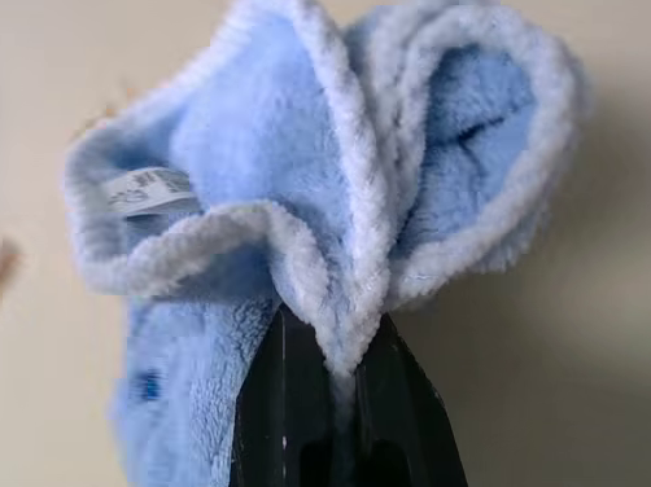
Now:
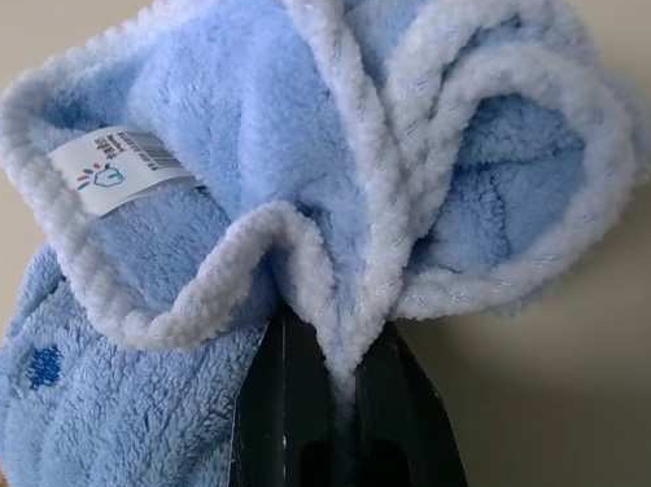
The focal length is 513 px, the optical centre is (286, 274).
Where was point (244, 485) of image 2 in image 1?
on the gripper
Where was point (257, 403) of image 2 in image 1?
on the gripper
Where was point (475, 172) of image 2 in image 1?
moved
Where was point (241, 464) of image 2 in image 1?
on the gripper
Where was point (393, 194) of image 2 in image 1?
moved
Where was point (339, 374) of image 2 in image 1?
moved
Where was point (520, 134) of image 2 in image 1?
moved
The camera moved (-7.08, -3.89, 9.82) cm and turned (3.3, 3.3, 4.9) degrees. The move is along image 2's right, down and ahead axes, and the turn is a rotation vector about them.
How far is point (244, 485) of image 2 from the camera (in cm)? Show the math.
In image 1: it moves with the camera, so can't triangulate
Depth ≈ 7.6 cm
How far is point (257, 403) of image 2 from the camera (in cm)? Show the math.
In image 1: it moves with the camera, so can't triangulate
Depth ≈ 8.7 cm
